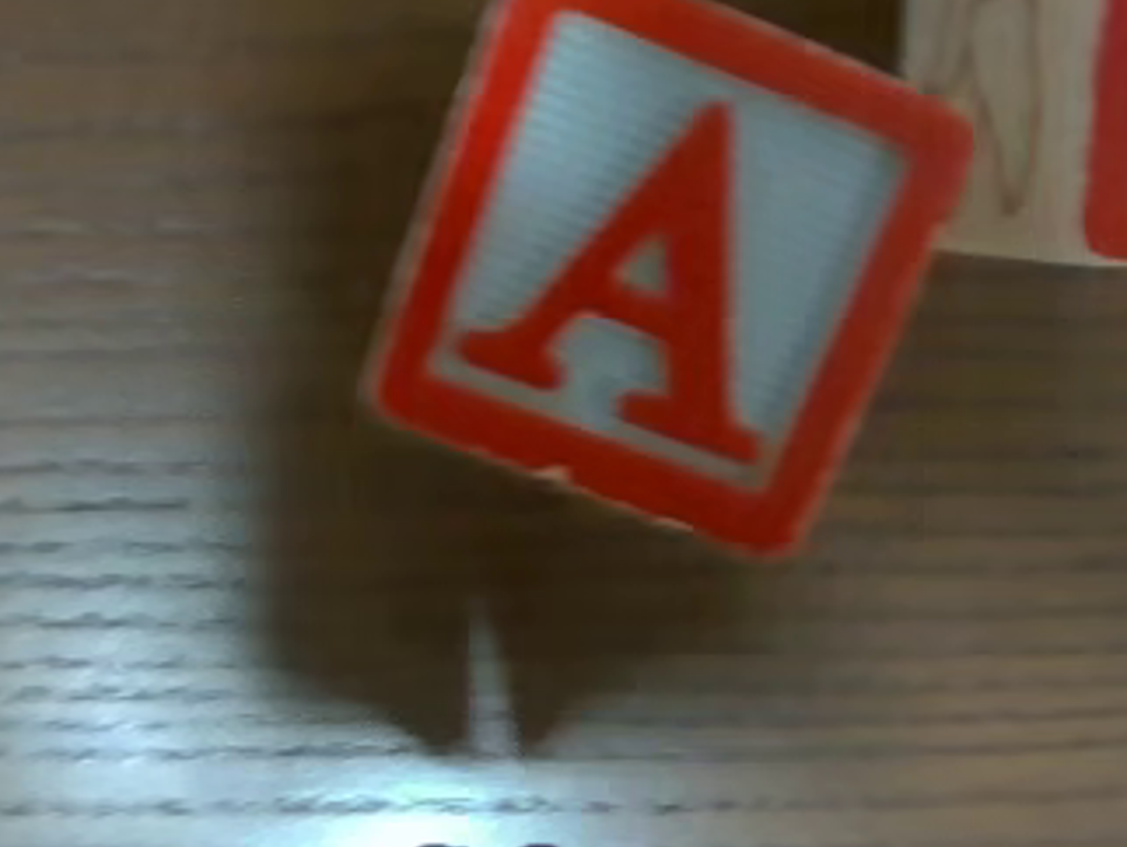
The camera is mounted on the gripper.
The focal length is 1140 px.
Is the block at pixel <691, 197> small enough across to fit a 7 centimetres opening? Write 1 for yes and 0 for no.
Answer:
1
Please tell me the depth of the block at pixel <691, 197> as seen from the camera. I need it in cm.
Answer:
The depth is 6.8 centimetres.
